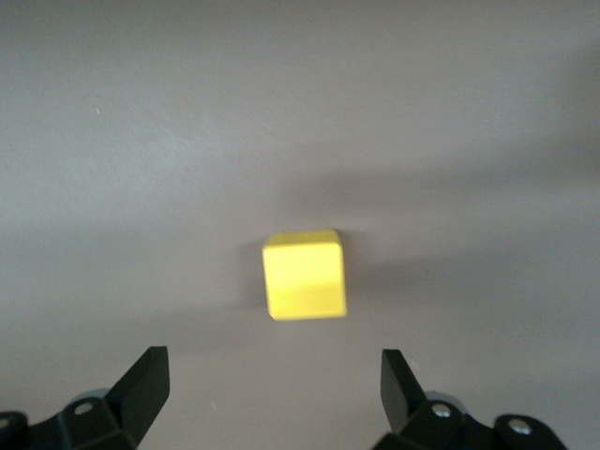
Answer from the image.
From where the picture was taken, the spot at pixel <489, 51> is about 24.6 centimetres away.
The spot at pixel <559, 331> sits 27.8 centimetres from the camera.
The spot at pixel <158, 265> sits 28.1 centimetres from the camera.
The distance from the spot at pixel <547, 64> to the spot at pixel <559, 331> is 19.8 centimetres.
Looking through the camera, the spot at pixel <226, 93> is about 25.7 centimetres away.
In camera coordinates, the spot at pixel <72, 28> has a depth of 25.3 centimetres.
